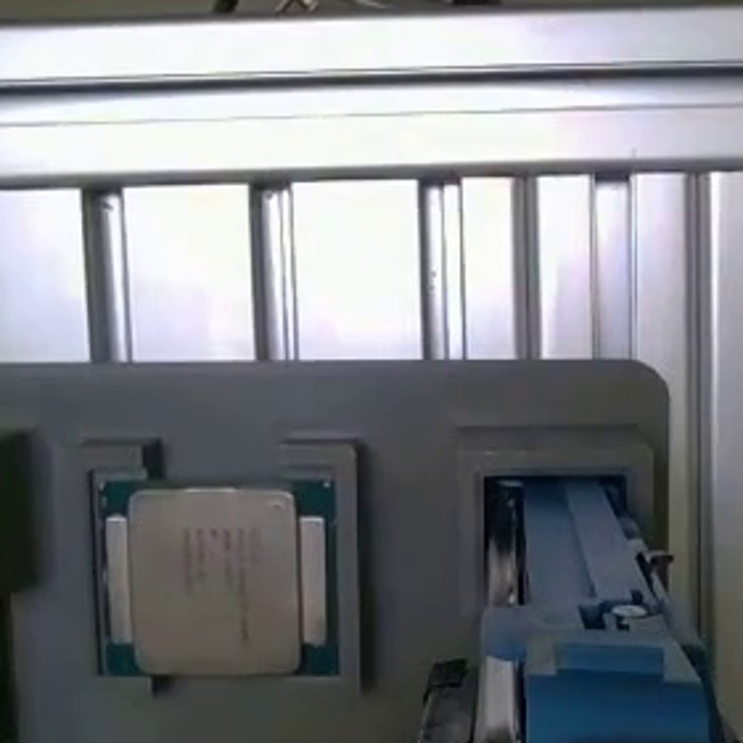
Does the square silver chip seen at (x=215, y=551) fit in 9 centimeters of space side to side? Format: JSON -> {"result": true}
